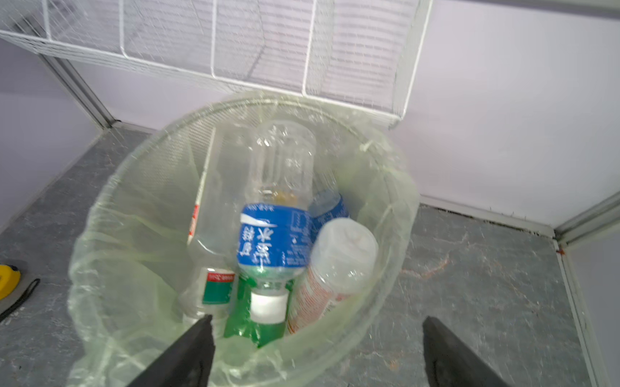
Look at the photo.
Q1. How far is point (601, 65) located from the red-printed label at (316, 301)? Answer in a sentence.
A1. That's roughly 46.0 cm.

Q2. The green bottle at (245, 322) is how far from the camera? Tell me briefly.
A2. 23.0 cm, roughly.

Q3. For my depth test, please say which of point (41, 293) and the bin at (136, 218) is the farther object. Answer in a sentence.
A3. Point (41, 293) is further.

Q4. What's the range from the camera to the red-printed label at (316, 301)? Tell me briefly.
A4. About 20.6 cm from the camera.

